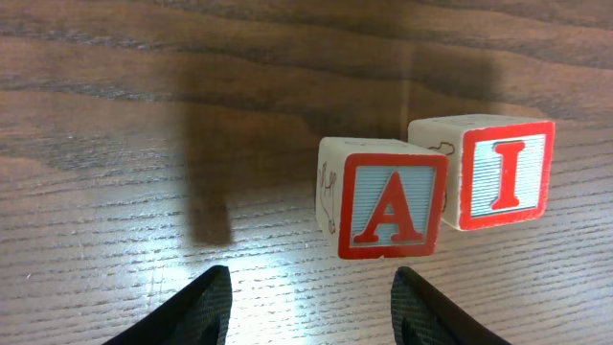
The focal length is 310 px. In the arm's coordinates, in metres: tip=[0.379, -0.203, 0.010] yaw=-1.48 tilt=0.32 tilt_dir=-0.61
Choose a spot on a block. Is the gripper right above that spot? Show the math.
Block: pixel (381, 175)
Going straight down, the gripper lands at: (294, 253)
Offset right in the image ≈ 0.017 m
Offset up in the image ≈ 0.036 m
Image right, in the arm's axes = (cos(yaw), sin(yaw)) = (cos(-1.48), sin(-1.48)) = (0.091, -0.996)
Image up, in the arm's axes = (-sin(yaw), cos(yaw)) = (0.996, 0.091)
Move = offset right × image right + offset up × image up = 0.017 × (0.091, -0.996) + 0.036 × (0.996, 0.091) = (0.037, -0.014) m
New position = tip + move = (0.379, -0.203) + (0.037, -0.014) = (0.416, -0.217) m
Distance to move = √(0.037² + (-0.014)²) = 0.040 m
Lined up (within 0.02 m)? 0.040 ≥ 0.02, so no
